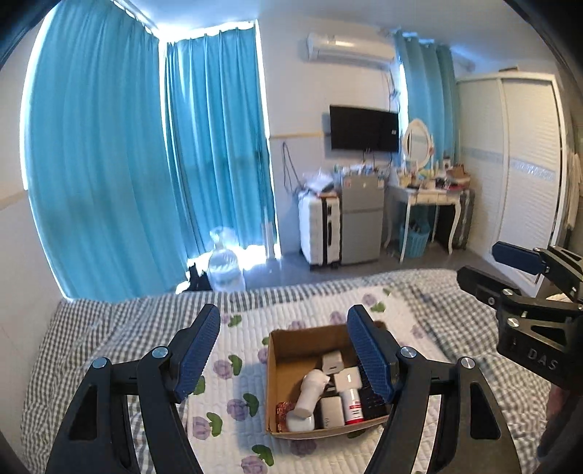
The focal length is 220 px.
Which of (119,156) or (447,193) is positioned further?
(447,193)

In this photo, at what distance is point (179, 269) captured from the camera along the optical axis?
1.817m

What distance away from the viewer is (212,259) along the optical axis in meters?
1.565

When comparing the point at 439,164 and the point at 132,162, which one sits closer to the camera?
the point at 132,162

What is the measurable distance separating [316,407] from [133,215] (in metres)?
1.417

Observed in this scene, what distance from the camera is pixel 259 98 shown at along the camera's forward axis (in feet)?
5.637

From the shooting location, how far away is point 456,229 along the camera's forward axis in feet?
6.151

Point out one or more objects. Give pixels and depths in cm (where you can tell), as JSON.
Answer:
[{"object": "red label", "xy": [352, 407], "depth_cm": 30.8}, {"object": "open cardboard box", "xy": [282, 341], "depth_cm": 39.3}, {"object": "water jug", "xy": [226, 266]}, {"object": "white suitcase", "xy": [321, 226], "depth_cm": 177.7}, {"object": "white floral quilt", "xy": [233, 365], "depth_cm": 41.7}, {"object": "small fridge", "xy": [363, 219], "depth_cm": 181.1}]

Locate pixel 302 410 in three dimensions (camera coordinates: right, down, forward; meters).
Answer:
(0.031, 0.260, 0.296)

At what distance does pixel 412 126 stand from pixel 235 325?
2.284 m

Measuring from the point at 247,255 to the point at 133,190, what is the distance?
1.318m

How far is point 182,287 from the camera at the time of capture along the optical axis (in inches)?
70.34

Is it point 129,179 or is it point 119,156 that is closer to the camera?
point 119,156

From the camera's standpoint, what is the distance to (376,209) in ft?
5.872

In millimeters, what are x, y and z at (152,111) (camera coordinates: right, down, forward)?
(-1075, -1137, 1352)

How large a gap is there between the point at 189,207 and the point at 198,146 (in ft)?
1.967

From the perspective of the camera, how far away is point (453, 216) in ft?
5.941

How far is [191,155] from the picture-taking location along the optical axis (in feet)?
6.135
